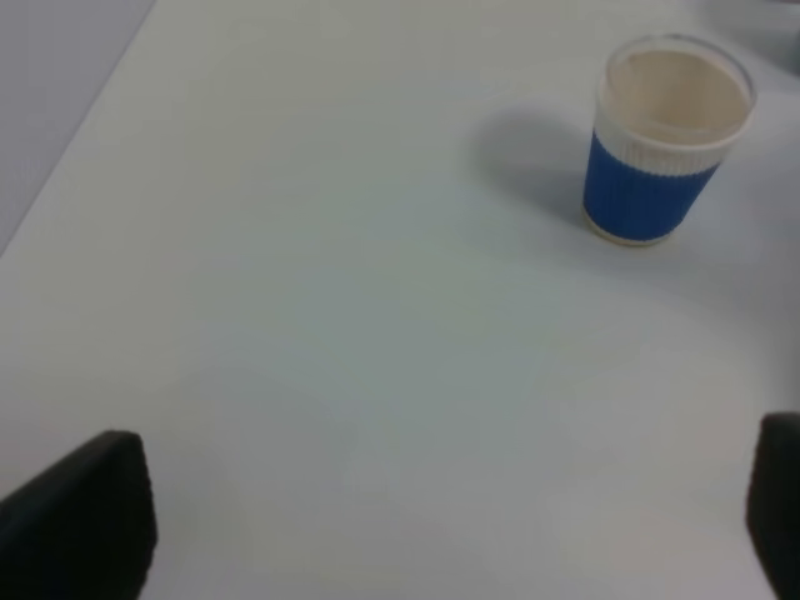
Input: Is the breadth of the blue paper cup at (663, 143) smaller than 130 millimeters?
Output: Yes
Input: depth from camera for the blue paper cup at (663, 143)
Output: 34.7 centimeters
